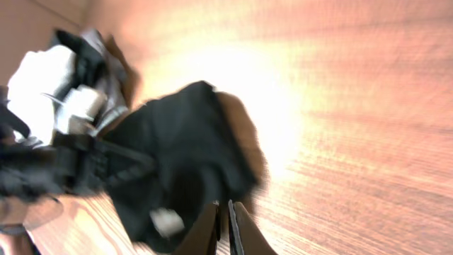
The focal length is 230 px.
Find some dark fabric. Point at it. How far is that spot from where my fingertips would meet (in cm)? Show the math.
Where the fingertips would meet: at (223, 211), depth ≈ 9.5 cm
Dark fabric: at (177, 129), depth ≈ 32.6 cm
Forward = object depth - fingertip depth = 32.6 - 9.5 = 23.1 cm
Right of the fingertips ≈ -6.6 cm
Down from the fingertips ≈ -3.0 cm
Straight-line distance = √(forward² + right² + down²) = √(23.1² + (-6.6)² + (-3.0)²) = 24.2 cm
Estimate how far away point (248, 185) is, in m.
0.284
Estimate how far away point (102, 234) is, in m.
0.460
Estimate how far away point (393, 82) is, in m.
0.225
